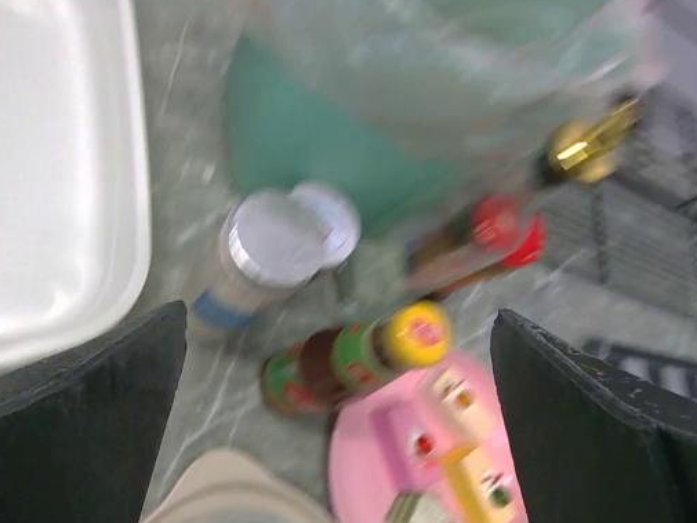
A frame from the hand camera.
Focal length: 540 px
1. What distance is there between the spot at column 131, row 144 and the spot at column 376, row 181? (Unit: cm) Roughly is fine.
about 16 cm
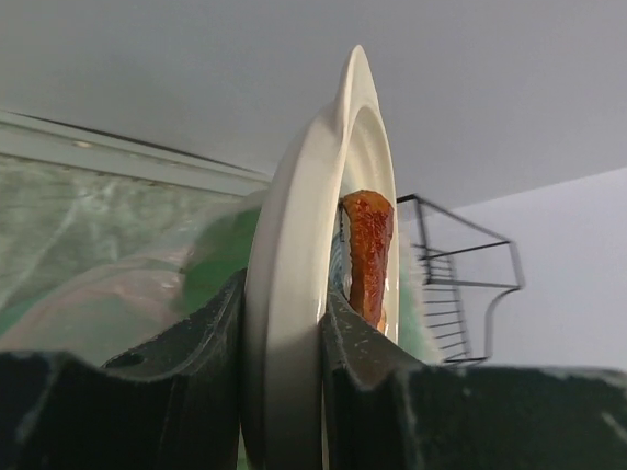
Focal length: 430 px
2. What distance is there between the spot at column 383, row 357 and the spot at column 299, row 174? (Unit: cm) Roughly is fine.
about 6 cm
